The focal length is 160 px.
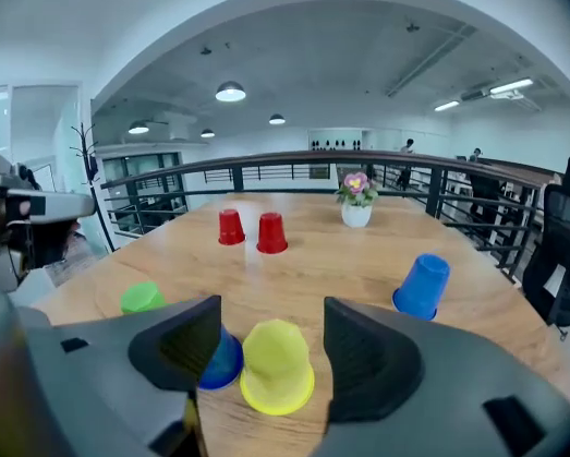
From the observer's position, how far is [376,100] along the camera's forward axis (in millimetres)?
4064

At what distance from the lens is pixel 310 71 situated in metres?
3.31

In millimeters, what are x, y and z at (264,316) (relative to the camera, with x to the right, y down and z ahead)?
(-27, 124, 216)

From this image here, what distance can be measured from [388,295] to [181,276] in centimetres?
37.1

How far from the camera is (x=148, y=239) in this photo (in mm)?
414

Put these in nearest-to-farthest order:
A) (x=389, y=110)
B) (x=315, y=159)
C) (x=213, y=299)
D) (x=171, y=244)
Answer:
(x=213, y=299) → (x=171, y=244) → (x=315, y=159) → (x=389, y=110)

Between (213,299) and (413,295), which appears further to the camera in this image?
(413,295)

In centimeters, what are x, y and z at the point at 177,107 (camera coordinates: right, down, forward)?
(-336.6, -384.2, 384.3)

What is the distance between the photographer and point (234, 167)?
3.333 feet

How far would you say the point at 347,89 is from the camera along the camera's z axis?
3976 mm

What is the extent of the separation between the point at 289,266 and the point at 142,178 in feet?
5.78

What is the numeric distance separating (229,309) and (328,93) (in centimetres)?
602.3

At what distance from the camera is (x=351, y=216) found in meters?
0.46

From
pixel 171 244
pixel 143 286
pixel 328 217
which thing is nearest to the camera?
pixel 143 286

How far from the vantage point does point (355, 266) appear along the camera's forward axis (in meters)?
0.31

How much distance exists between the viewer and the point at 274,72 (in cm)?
325.3

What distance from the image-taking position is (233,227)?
383 millimetres

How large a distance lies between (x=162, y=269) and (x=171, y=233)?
19.8 cm

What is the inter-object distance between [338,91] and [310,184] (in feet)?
10.56

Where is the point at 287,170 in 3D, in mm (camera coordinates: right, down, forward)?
(99, -2142, 5927)

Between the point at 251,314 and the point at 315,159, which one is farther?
the point at 315,159

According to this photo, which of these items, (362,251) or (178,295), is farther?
(362,251)

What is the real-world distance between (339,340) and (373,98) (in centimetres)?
629.8
